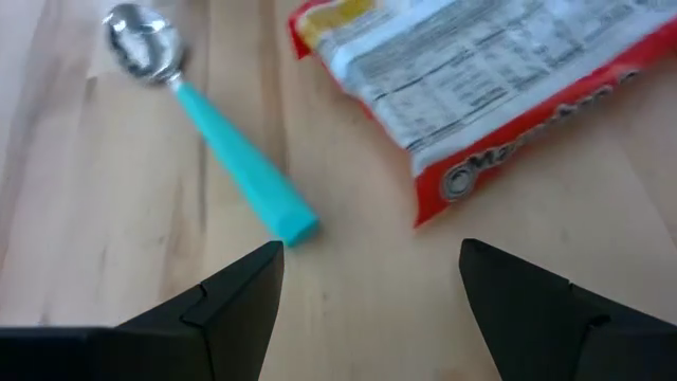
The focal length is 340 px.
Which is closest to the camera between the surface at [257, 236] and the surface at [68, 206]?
The surface at [257, 236]
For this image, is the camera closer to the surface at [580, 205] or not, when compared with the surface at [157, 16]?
Yes
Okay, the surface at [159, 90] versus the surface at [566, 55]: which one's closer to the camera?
The surface at [566, 55]
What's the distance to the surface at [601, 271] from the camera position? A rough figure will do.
0.11 meters
